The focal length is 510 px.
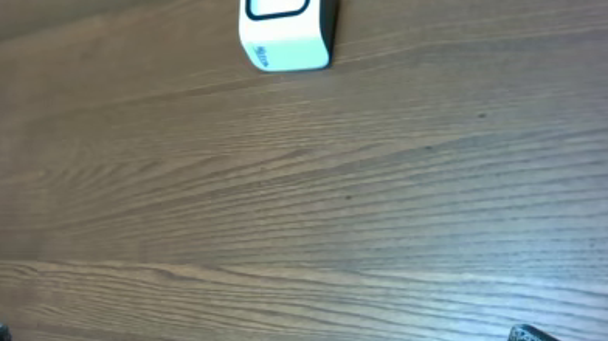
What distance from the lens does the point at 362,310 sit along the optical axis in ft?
1.391

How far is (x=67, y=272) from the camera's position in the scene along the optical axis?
0.556 m

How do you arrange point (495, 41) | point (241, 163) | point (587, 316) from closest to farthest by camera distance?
point (587, 316) < point (495, 41) < point (241, 163)

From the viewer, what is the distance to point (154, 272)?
0.514 meters

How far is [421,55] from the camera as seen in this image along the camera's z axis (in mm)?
499

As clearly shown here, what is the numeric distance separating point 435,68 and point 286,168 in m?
0.170

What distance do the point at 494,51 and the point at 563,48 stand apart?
55 mm

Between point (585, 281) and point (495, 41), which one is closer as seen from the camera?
point (585, 281)

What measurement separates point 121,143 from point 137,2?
0.770 feet

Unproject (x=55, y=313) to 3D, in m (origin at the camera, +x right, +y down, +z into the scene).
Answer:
(-0.279, 0.161, 0.539)

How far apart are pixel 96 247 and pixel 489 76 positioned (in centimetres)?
44.5

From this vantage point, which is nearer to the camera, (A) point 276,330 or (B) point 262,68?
(A) point 276,330

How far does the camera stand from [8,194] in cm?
64.9

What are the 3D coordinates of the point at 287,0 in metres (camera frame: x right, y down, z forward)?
(-0.017, -0.169, 0.498)

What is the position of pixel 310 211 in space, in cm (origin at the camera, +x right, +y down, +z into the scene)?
(0.5, 3.8, 47.6)

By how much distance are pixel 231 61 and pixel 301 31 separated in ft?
0.424

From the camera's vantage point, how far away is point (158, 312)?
492 millimetres

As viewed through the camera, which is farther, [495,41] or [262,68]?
[262,68]

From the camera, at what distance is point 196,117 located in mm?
576

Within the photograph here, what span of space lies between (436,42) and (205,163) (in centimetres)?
26.6

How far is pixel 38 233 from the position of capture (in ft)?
1.965

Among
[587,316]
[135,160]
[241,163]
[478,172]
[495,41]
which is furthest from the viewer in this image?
[135,160]

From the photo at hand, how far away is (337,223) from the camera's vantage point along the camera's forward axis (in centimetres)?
46.1
